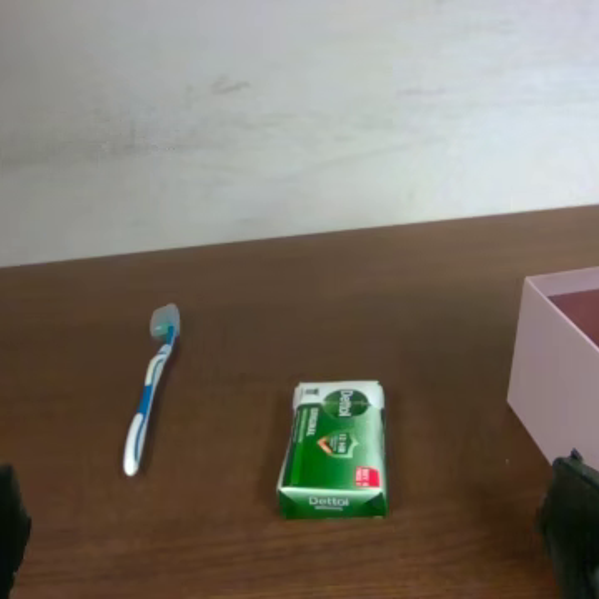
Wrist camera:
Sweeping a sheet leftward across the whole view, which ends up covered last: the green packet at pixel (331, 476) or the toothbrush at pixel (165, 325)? the toothbrush
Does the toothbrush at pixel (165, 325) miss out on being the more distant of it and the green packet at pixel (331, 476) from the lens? no
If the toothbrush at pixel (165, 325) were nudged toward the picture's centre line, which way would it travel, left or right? right
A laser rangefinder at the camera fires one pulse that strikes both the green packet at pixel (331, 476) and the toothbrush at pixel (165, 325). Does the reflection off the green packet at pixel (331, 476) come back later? no
